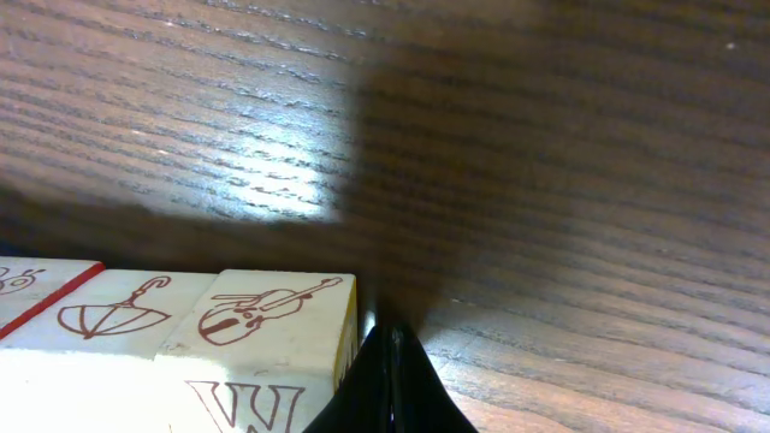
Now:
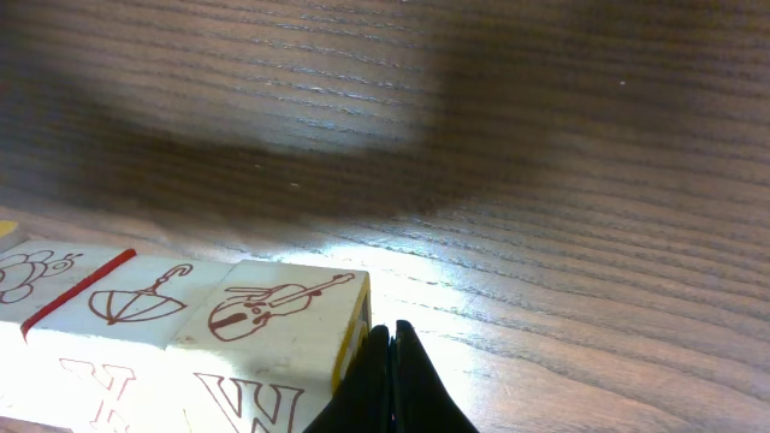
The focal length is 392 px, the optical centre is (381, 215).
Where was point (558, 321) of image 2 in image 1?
[581, 371]
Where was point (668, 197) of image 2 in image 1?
[761, 221]
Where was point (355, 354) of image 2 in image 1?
on the gripper
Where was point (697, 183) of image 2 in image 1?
out of view
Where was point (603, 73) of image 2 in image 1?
[701, 30]
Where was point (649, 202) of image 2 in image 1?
[731, 227]
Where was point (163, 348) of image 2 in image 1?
moved
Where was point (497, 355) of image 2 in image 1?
[497, 406]
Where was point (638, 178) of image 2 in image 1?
[722, 193]
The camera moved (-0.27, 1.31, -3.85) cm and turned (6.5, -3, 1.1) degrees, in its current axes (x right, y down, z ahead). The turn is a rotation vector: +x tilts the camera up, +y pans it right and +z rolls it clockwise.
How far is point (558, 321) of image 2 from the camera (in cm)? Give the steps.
Same point in image 1: (581, 371)
Lens distortion: small
With the camera's turn undone = (581, 371) rotated by (-6.5, 3, -1.1) degrees = (623, 426)
Shift in y = 426 − 321 = 105 px
Pixels from centre = 426 − 215 = 211 px
Depth = (focal length × move down − pixels from centre × move ahead) / shift = (392 × 1.31 − 211 × (-3.85)) / 105 = (513.52 − (-812.35)) / 105 = 1325.87 / 105 = 12.6 cm
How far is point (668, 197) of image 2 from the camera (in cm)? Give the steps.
Same point in image 1: (761, 221)
Lens distortion: small
With the camera's turn undone = (761, 221) rotated by (-6.5, 3, -1.1) degrees = (807, 259)
Shift in x = 807 − 668 = 139 px
Pixels from centre = 807 − 381 = 426 px
Depth = (focal length × move right − pixels from centre × move ahead) / shift = (392 × (-0.27) − 426 × (-3.85)) / 139 = (-105.84 − (-1640.1)) / 139 = 1534.26 / 139 = 11.0 cm
